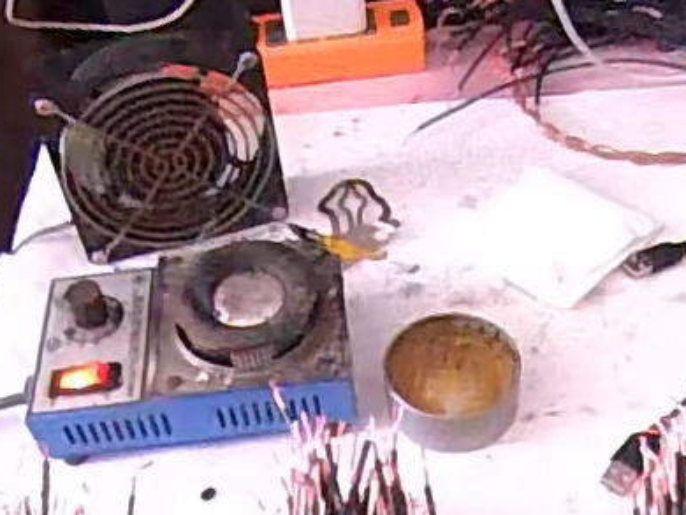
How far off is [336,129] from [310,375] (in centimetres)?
23.3

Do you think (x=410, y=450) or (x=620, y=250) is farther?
(x=620, y=250)

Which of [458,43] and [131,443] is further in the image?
[458,43]

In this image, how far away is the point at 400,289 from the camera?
548 millimetres

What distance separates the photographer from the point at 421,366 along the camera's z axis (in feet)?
1.62

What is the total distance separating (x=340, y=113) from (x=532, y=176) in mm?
138

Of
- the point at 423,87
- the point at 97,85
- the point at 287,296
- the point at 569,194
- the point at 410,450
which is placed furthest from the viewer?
the point at 423,87

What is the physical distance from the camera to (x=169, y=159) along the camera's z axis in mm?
550

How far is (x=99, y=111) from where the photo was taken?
52.8 centimetres

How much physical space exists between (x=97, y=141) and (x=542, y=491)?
0.939 feet

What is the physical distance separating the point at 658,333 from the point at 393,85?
0.845 feet

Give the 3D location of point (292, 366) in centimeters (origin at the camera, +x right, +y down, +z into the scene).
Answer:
(-2.3, 5.0, 46.1)

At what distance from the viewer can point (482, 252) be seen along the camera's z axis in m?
0.56

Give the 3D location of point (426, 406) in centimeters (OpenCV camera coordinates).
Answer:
(4.0, 7.2, 48.6)

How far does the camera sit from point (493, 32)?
0.68 m

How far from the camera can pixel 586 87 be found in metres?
0.65

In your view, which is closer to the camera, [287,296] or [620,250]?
[287,296]

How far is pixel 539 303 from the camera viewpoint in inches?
20.72

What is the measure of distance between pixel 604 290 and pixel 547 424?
8.9 cm

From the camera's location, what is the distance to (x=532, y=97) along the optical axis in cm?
64.5

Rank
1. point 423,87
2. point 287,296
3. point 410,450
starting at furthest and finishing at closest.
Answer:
point 423,87 → point 287,296 → point 410,450

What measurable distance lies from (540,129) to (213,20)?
0.22 m

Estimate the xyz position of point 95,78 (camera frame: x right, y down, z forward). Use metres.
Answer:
(-0.128, -0.093, 0.526)
